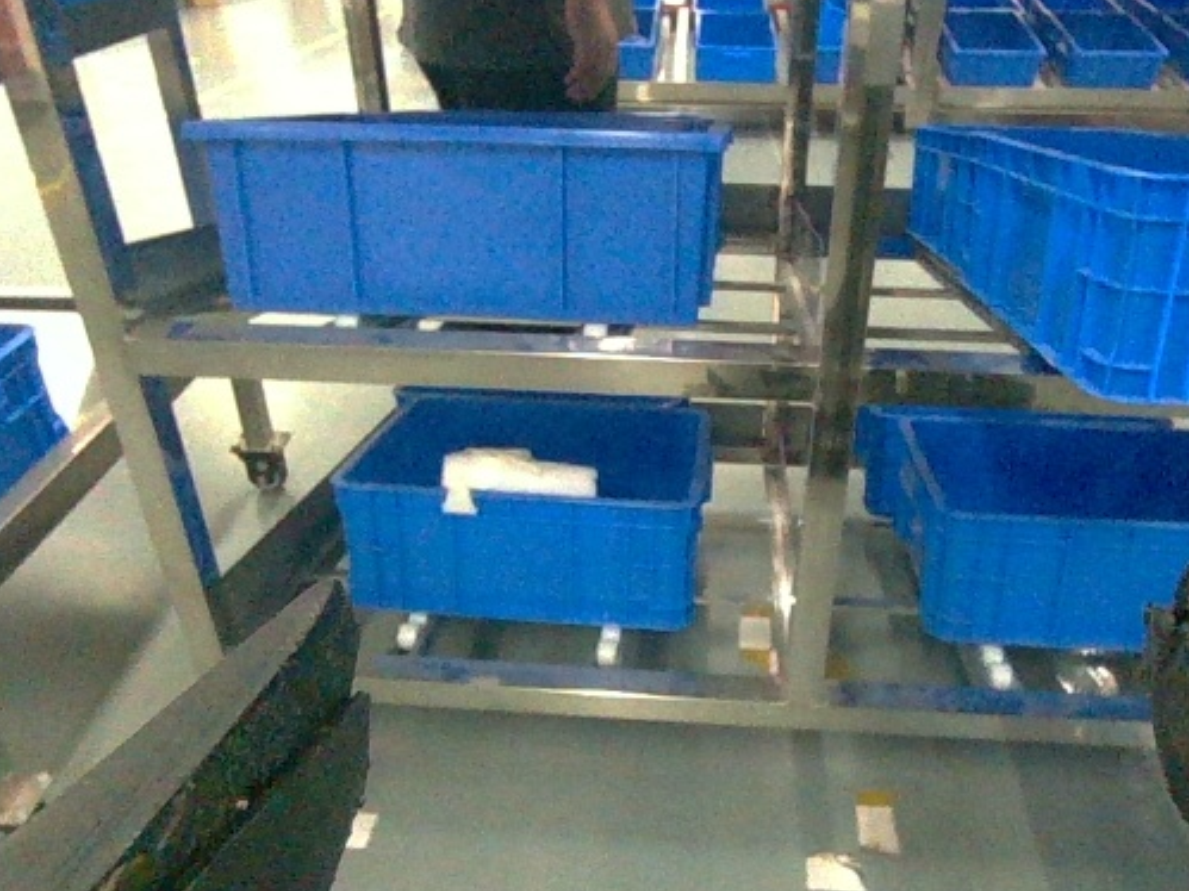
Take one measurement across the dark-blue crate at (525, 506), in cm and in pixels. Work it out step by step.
True size ≈ 41.3 cm
Endpoints: (336, 493), (699, 518)
Size in pixels = sqrt((699 - 336)^2 + (518 - 493)^2) = 364 px
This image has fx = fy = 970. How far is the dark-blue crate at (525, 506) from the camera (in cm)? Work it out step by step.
Distance from the camera = focal length * true size / size in pixels = 970 * 41.3 / 364 = 110.1 cm
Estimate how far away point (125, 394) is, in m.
0.886
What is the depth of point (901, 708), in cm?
103.7
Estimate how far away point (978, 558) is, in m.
1.090
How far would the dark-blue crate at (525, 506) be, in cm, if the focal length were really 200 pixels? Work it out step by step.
Distance from the camera = focal length * true size / size in pixels = 200 * 41.3 / 364 = 22.7 cm
